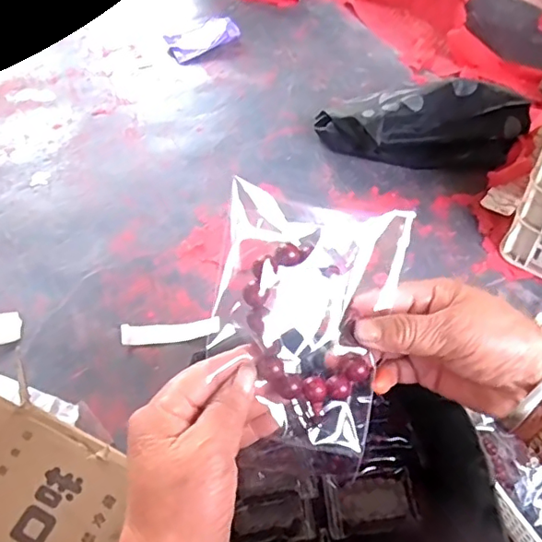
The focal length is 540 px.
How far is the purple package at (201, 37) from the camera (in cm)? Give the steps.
Endpoints: (168, 52), (237, 26)
True size ≈ 21.7 cm
Size in the image = √((237 - 168)² + (52 - 26)²) = 74 px
Distance from the camera = focal length × true size / size in the image = 540 × 21.7 / 74 = 158.4 cm
